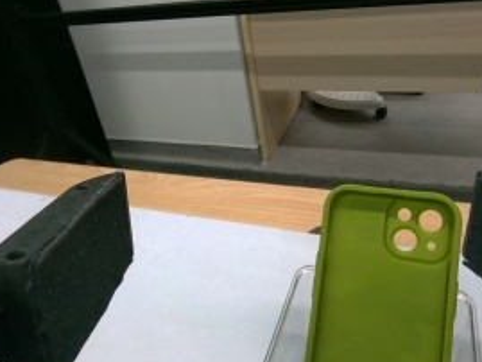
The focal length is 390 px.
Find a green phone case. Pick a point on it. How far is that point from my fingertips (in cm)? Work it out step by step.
Where the fingertips would meet: pixel (295, 186), depth ≈ 11.2 cm
Green phone case: pixel (382, 294), depth ≈ 22.2 cm
Forward = object depth - fingertip depth = 22.2 - 11.2 = 11.0 cm
Right of the fingertips ≈ 5.9 cm
Down from the fingertips ≈ 6.8 cm
Straight-line distance = sqrt(forward^2 + right^2 + down^2) = sqrt(11.0^2 + 5.9^2 + 6.8^2) = 14.2 cm
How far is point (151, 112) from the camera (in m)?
1.691
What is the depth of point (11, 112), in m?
1.397
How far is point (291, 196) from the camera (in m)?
0.458
